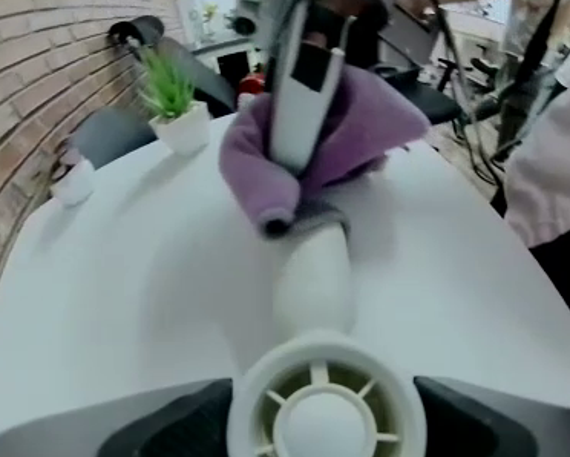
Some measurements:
Question: Along the camera's viewing axis, how much farther is the surface at <256, 74> than the small white fan at <324, 436>?
Answer: Approx. 33.4 inches

Question: Given the surface at <193, 328> and the surface at <176, 174>, return the one closer to the camera.
Answer: The surface at <193, 328>

Question: The surface at <193, 328> is how far from the small white fan at <324, 436>?
Answer: Approx. 4.0 inches

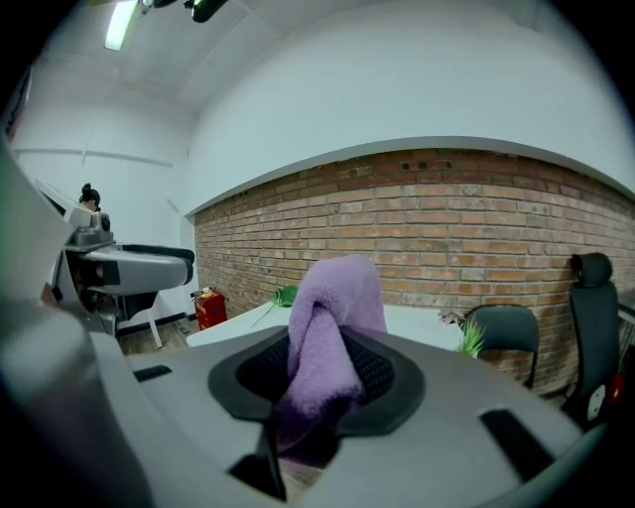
Question: Given the surface at <374, 130> and the surface at <349, 235>, return the one closer to the camera.
Answer: The surface at <374, 130>

Question: The surface at <341, 150> is how far from the surface at <306, 130>?
Answer: Approx. 9.5 inches

